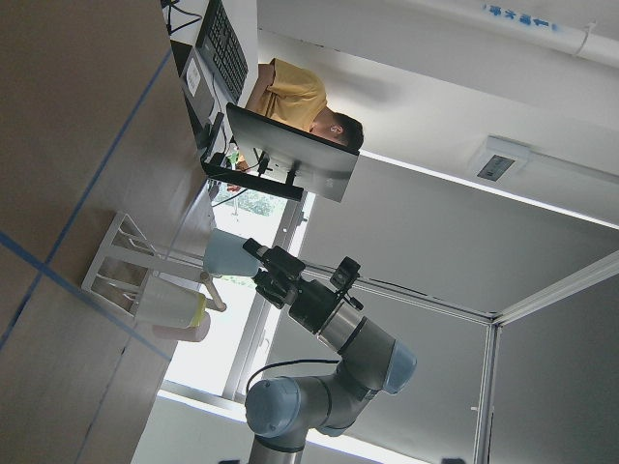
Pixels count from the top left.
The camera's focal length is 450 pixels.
how much further back is the spot at (535, 143) compared to the spot at (239, 244)
1: 375 centimetres 2: 175 centimetres
2

What's the as-the-crow-flies distance from the spot at (287, 58) to the spot at (30, 393)?
1: 104 centimetres 2: 214 centimetres
2

Depth of the spot at (30, 393) from the viewer?
1: 123 centimetres 2: 15 centimetres 3: 61 centimetres 4: 30 centimetres
3

Tell me how far into the scene the spot at (56, 56) sits, measured from the camera.
1: 47 centimetres 2: 93 centimetres
1

By what amount is the spot at (408, 96) deeper than the spot at (235, 54)?
1: 107 centimetres 2: 34 centimetres 3: 60 centimetres 4: 190 centimetres
1

Estimate how far from the lens the spot at (287, 58) is.
1: 239 centimetres 2: 130 centimetres 3: 38 centimetres 4: 71 centimetres
1

